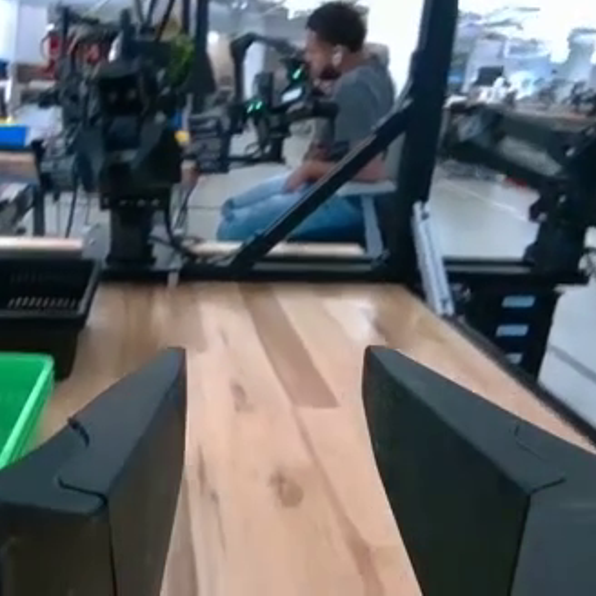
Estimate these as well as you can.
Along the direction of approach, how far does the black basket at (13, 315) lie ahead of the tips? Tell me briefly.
Estimated 13.4 inches.
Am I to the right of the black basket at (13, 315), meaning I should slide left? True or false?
True.
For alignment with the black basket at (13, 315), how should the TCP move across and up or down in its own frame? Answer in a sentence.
Move the gripper 7.4 inches to the left and 5.5 inches down.
